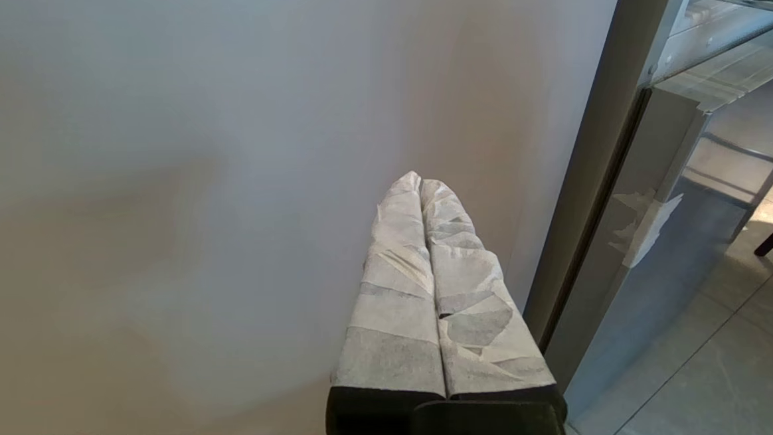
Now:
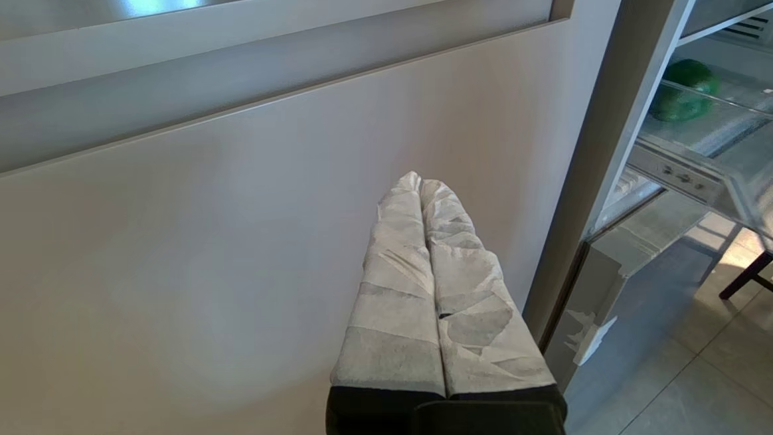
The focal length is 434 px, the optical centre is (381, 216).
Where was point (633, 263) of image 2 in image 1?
[716, 99]
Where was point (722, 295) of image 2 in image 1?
[757, 251]
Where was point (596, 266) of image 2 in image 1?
[663, 110]
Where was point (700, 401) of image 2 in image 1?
[743, 361]
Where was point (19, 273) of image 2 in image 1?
out of view
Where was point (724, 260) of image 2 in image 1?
[756, 217]
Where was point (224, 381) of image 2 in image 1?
[89, 118]
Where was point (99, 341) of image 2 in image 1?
out of view
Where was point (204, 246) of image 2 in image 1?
out of view
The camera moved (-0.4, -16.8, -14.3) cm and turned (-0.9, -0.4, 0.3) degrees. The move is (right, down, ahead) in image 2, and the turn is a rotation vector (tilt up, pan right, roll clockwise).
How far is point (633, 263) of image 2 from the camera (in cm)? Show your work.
Same point in image 1: (716, 99)
Lens distortion: small
Corrected for the turn = (716, 99) rotated by (0.9, 0.4, -0.3) degrees = (722, 89)
Disparity in y = 89 - 263 = -174 px
Pixels from centre = 89 - 216 = -127 px
Depth = (focal length * move down - pixels from centre * move ahead) / disparity = (434 * (-16.8) - (-127) * (-14.3)) / (-174) = (-7291.2 - 1816.1) / (-174) = -9107.3 / (-174) = 52.3 cm
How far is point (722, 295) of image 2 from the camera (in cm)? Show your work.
Same point in image 1: (757, 251)
Lens distortion: small
Corrected for the turn = (757, 251) rotated by (0.9, 0.4, -0.3) degrees = (762, 242)
Disparity in y = 242 - 295 = -53 px
Pixels from centre = 242 - 216 = 26 px
Depth = (focal length * move down - pixels from centre * move ahead) / disparity = (434 * (-16.8) - 26 * (-14.3)) / (-53) = (-7291.2 - (-371.8)) / (-53) = -6919.4 / (-53) = 130.6 cm
